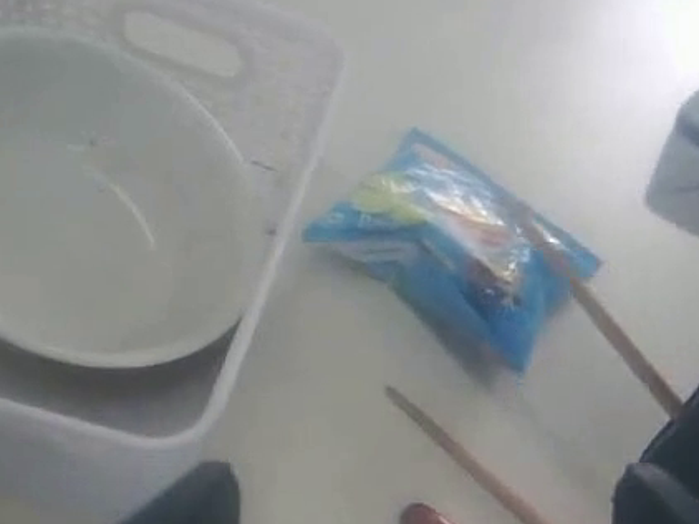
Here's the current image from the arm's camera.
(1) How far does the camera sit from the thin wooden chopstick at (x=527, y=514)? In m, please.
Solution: 0.363 m
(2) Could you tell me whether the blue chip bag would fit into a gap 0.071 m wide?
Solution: nope
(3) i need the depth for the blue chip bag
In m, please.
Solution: 0.370 m
